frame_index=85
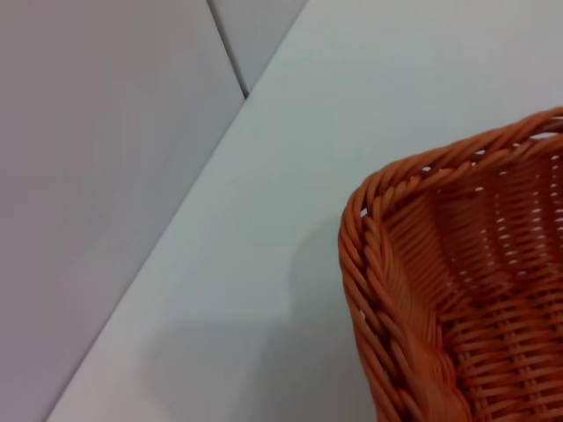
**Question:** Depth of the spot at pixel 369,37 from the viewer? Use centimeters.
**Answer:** 36.3cm.

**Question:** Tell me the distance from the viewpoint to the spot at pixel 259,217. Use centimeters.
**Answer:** 32.0cm.

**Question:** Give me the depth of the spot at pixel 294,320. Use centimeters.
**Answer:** 28.8cm.

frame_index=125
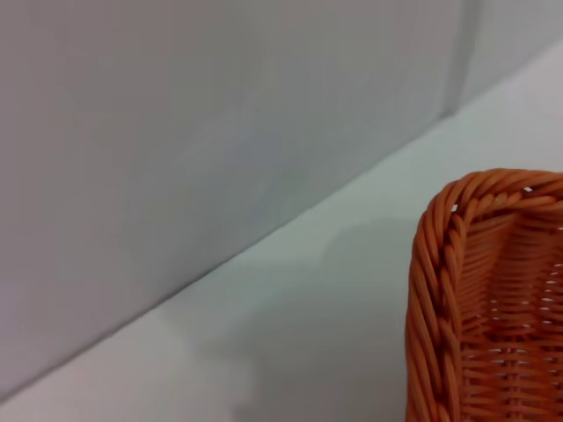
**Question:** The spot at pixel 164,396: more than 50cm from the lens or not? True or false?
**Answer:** False.

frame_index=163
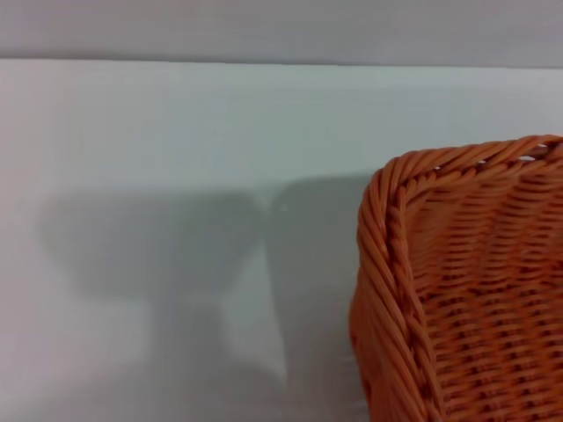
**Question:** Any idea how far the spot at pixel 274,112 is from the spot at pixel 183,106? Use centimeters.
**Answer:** 6.2cm.

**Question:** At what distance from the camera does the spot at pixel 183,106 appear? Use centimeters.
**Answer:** 36.5cm.

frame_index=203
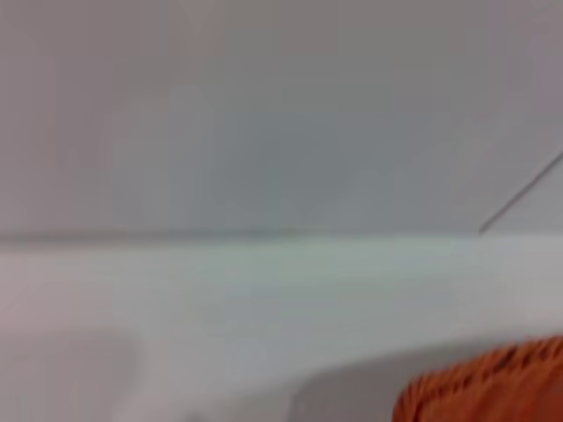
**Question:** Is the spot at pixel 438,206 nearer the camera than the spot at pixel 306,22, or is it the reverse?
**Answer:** The spot at pixel 306,22.

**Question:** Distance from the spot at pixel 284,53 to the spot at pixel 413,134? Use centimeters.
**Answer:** 11.9cm.

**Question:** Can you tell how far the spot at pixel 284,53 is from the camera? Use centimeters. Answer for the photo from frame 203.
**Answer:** 24.6cm.

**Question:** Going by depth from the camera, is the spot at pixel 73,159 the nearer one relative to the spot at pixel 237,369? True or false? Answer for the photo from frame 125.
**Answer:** True.

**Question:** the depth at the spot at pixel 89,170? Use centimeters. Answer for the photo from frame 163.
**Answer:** 33.4cm.

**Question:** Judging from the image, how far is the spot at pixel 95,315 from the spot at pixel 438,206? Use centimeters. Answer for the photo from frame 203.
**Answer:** 26.4cm.

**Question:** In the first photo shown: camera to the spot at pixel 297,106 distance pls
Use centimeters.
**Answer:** 34.9cm.

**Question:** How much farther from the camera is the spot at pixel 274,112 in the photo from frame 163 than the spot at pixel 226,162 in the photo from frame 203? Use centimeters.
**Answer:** 5.4cm.

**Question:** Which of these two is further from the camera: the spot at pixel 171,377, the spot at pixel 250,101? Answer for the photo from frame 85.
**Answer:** The spot at pixel 250,101.

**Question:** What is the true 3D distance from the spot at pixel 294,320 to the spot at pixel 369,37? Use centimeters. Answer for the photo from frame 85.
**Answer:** 19.8cm.

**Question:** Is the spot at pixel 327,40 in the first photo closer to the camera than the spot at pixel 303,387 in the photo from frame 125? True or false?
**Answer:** False.

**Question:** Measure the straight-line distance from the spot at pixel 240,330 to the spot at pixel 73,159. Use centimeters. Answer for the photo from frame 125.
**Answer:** 16.1cm.

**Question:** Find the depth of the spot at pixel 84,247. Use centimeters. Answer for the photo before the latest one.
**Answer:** 31.4cm.

